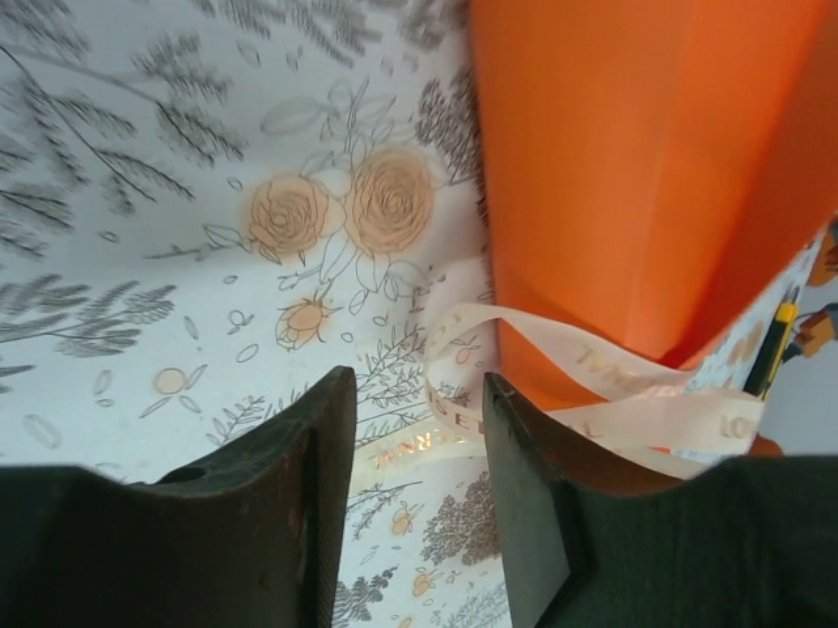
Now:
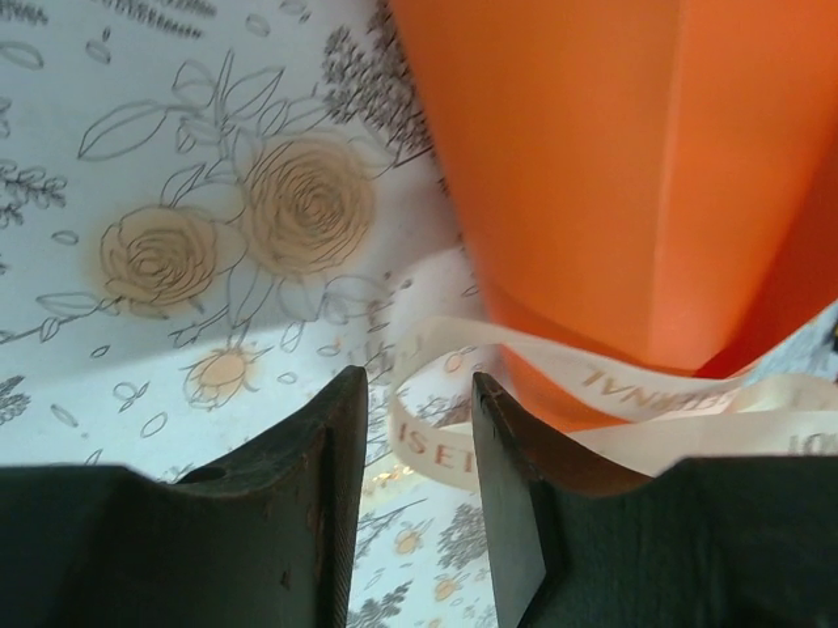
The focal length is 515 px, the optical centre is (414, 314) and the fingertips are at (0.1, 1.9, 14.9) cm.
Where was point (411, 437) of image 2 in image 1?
[437, 402]
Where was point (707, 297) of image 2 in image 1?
[670, 294]
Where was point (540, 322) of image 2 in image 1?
[546, 308]
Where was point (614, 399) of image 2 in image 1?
[598, 377]
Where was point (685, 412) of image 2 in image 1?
[650, 394]
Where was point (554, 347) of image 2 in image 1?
[555, 326]
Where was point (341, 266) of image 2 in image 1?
[401, 252]
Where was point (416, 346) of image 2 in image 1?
[441, 332]
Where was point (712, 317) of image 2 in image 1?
[673, 311]
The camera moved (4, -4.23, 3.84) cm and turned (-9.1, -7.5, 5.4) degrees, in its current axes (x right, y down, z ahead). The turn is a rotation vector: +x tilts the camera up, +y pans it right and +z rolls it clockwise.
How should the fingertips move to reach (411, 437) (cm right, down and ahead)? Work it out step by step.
Match in image 1: (437, 402)
Lens distortion: small
Corrected for the turn = (437, 402) rotated by (9.1, 7.5, -5.4) degrees = (509, 314)
Shift in y = 314 - 437 = -123 px
Pixels from centre = 314 - 314 = 0 px
Depth = (focal length * move down - pixels from centre * move ahead) / shift = (515 * (-4.23) - 0 * 3.84) / (-123) = (-2178.45 - 0) / (-123) = -2178.45 / (-123) = 17.7 cm
Right of the camera = (x - centre x) * depth / focal length = (411 - 414) * 17.7 / 515 = -0.1 cm
Down from the camera = (y - centre y) * depth / focal length = (437 - 314) * 17.7 / 515 = 4.2 cm
From the fingertips = (right, down, depth) - fingertips = (-0.1, 4.2, 17.7) - (0.1, 1.9, 14.9) = (-0.2, 2.3, 2.8) cm
Would the fingertips close on that exact spot? no
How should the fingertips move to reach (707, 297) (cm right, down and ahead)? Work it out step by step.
Match in image 1: (670, 294)
Lens distortion: small
Corrected for the turn = (670, 294) rotated by (9.1, 7.5, -5.4) degrees = (761, 176)
Shift in y = 176 - 297 = -121 px
Pixels from centre = 176 - 314 = -138 px
Depth = (focal length * move down - pixels from centre * move ahead) / shift = (515 * (-4.23) - (-138) * 3.84) / (-121) = (-2178.45 - (-529.92)) / (-121) = -1648.53 / (-121) = 13.6 cm
Right of the camera = (x - centre x) * depth / focal length = (707 - 414) * 13.6 / 515 = 7.7 cm
Down from the camera = (y - centre y) * depth / focal length = (297 - 314) * 13.6 / 515 = -0.4 cm
From the fingertips = (right, down, depth) - fingertips = (7.7, -0.4, 13.6) - (0.1, 1.9, 14.9) = (7.6, -2.3, -1.3) cm
Would the fingertips close on that exact spot? no
